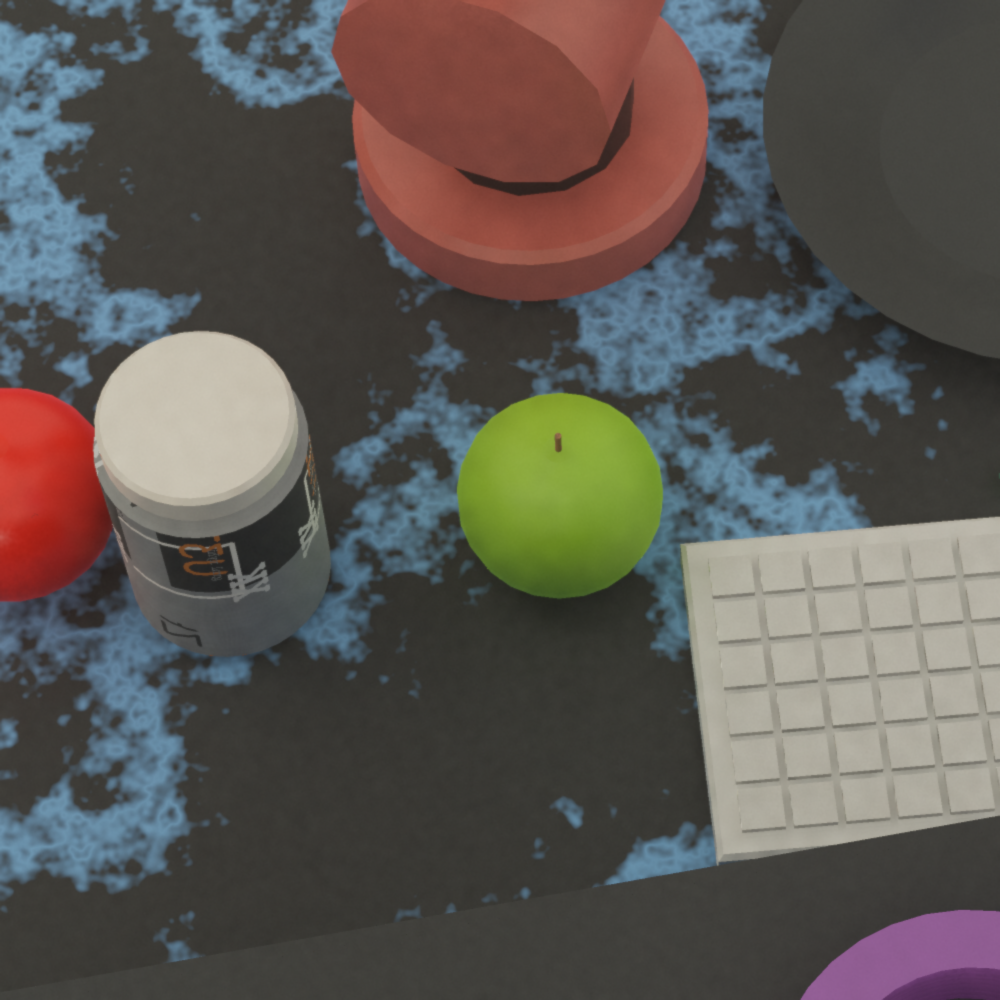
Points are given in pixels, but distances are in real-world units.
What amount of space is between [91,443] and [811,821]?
11.87 inches

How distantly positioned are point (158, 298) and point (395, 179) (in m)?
0.109

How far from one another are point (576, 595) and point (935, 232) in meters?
0.227

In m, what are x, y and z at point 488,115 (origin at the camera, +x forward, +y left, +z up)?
(1.149, 0.004, 0.144)

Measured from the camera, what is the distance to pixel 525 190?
122.2 centimetres

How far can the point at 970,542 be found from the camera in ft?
3.825

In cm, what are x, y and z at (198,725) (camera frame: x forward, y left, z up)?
(115.9, 11.4, -8.5)

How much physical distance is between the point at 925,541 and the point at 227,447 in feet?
0.901

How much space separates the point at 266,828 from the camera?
3.735 ft

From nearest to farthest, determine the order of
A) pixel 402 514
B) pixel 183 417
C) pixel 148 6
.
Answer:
1. pixel 183 417
2. pixel 402 514
3. pixel 148 6

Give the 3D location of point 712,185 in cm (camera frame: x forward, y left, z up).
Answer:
(126.6, -8.7, 12.9)

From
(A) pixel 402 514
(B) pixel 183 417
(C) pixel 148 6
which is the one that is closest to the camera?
(B) pixel 183 417

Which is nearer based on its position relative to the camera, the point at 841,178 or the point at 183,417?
the point at 183,417

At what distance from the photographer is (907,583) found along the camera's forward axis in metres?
1.162

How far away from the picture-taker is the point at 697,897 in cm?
82.6

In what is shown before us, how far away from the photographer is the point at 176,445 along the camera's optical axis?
1074 millimetres

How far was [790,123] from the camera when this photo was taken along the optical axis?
125.6cm

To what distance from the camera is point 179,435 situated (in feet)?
3.531

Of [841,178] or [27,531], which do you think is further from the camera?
[841,178]

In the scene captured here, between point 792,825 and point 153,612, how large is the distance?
9.88 inches

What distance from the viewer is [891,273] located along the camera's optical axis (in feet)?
4.022

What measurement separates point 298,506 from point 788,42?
31.8 cm
